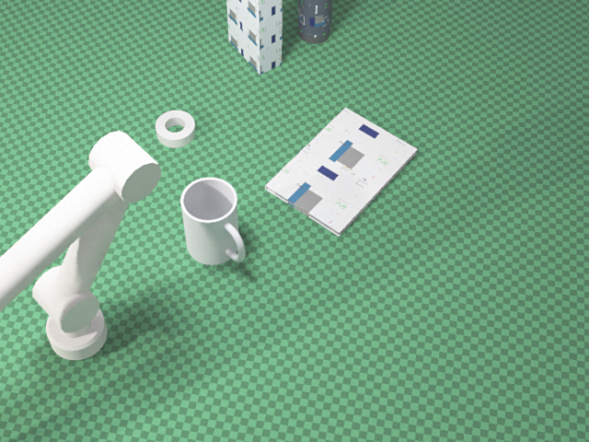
> Tell me the distance from the viewpoint to the book near (x=340, y=170). Tell me briefly.
It's about 142 cm away.
> Give me the depth of the mug near (x=212, y=234). Tell me briefly.
About 127 cm.
> I'd like the distance from the camera to point (x=75, y=199). Tell me briefly.
106 cm, roughly.
> Measure how far point (x=383, y=258) and the mug near (x=212, y=234) are from each other. Tell me briefly.
Straight line: 25 cm.
